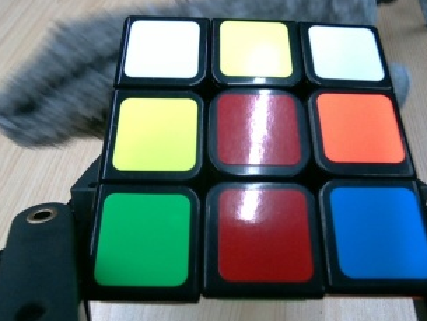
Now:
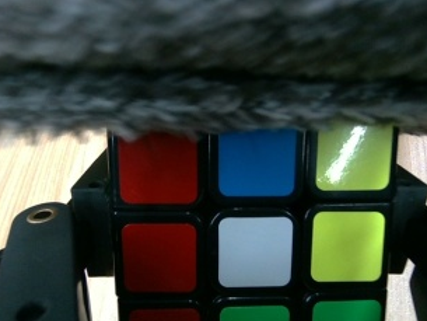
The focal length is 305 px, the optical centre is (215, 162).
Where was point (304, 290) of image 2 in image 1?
moved
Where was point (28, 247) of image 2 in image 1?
on the gripper
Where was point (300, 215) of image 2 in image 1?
moved
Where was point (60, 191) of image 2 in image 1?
hidden
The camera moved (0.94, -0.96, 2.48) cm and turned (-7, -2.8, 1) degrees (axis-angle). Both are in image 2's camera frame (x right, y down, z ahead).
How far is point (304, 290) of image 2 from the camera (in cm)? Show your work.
In image 1: it moved, so can't triangulate
Estimated depth: about 6.9 cm
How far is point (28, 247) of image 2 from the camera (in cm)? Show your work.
In image 1: it moves with the camera, so can't triangulate
Estimated depth: about 6.0 cm
